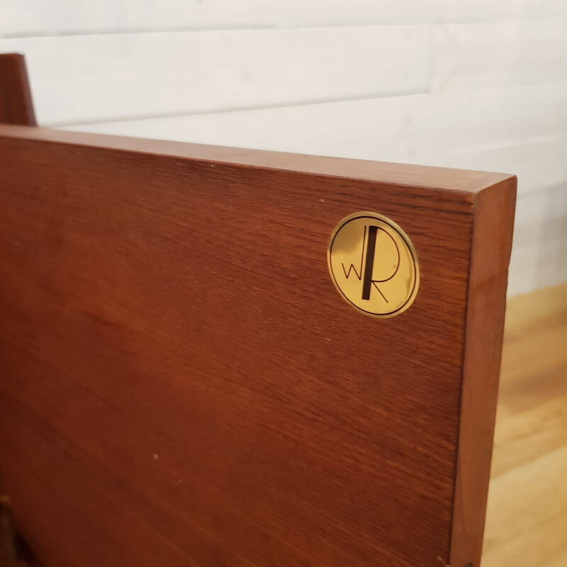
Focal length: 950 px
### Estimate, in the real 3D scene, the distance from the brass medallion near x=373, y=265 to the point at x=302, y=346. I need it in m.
0.05

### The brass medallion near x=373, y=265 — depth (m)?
0.29

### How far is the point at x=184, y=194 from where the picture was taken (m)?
0.36

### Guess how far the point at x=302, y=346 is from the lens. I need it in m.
0.33

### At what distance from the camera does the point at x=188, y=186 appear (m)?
0.35

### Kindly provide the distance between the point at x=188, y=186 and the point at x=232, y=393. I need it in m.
0.08

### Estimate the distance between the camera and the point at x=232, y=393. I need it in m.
0.37

